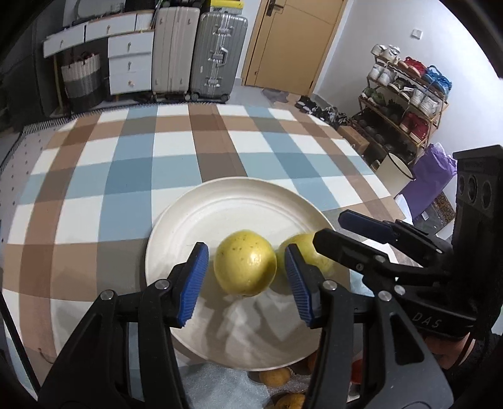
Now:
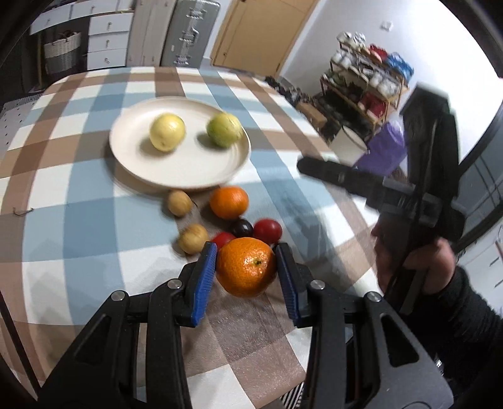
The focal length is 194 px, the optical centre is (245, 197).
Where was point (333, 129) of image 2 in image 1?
[376, 153]
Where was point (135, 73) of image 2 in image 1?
[163, 116]
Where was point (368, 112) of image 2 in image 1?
[411, 134]
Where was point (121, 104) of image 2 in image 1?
[150, 180]
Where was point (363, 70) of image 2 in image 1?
[404, 87]
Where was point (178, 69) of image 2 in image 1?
[219, 108]
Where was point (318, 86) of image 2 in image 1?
[357, 106]
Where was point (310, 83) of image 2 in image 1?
[346, 101]
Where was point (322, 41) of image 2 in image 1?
[353, 54]
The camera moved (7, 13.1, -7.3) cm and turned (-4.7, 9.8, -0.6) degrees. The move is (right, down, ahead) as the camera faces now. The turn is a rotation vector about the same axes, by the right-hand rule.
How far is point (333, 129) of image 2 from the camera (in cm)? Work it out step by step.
Match in image 1: (376, 153)
Lens distortion: too large to triangulate
Depth by eye ≈ 149.9 cm
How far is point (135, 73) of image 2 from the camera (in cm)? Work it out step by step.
Match in image 1: (163, 116)
Lens distortion: too large to triangulate
Depth by eye ≈ 36.2 cm
